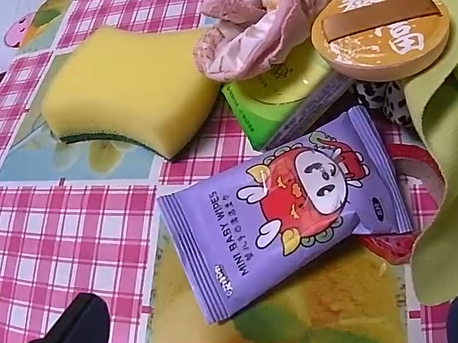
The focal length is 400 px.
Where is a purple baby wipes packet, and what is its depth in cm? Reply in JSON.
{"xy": [246, 227], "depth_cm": 16.3}
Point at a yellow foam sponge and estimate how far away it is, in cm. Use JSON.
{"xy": [131, 86], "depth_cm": 19.5}
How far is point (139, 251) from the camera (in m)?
0.18
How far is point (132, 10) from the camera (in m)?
0.28
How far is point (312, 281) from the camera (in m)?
0.17
